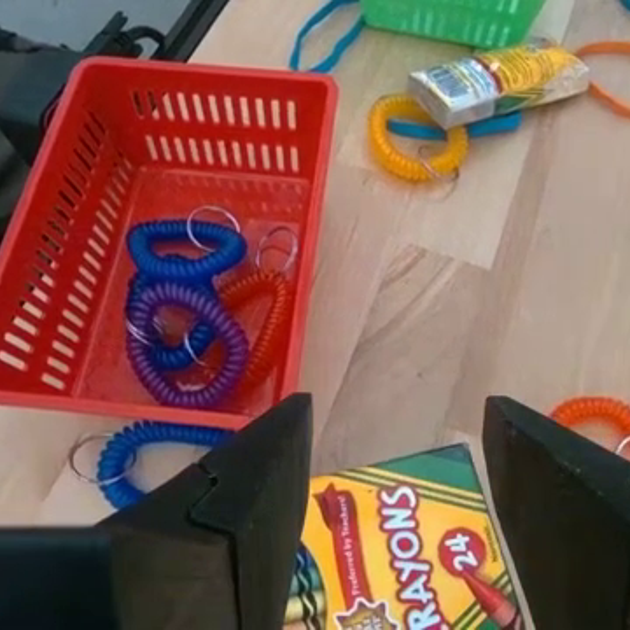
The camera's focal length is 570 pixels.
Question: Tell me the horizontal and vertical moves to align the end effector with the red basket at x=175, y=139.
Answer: You'd go 9.7 cm to the left and 4.1 cm up.

